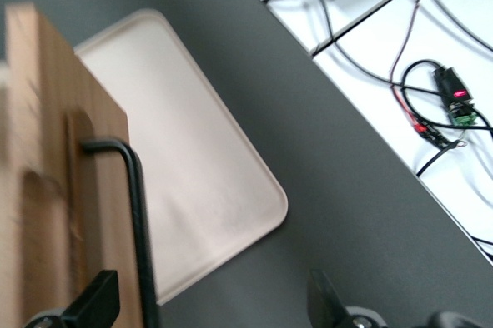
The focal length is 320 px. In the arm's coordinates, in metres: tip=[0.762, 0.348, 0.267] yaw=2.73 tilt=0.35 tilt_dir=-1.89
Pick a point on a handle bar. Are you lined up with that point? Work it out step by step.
Handle bar: pixel (138, 241)
Spot straight below the gripper: (231, 251)
Error right in the image ≈ -0.041 m
Error up in the image ≈ 0.017 m
Image right, in the arm's axes = (cos(yaw), sin(yaw)) = (cos(2.73), sin(2.73)) = (-0.916, 0.400)
Image up, in the arm's axes = (-sin(yaw), cos(yaw)) = (-0.400, -0.916)
Move = error right × image right + error up × image up = -0.041 × (-0.916, 0.400) + 0.017 × (-0.400, -0.916) = (0.031, -0.032) m
Goal = tip + move = (0.762, 0.348) + (0.031, -0.032) = (0.793, 0.316) m
Length of the move = √(0.031² + (-0.032)²) = 0.045 m
Lined up (within 0.02 m)? 0.045 ≥ 0.02, so no
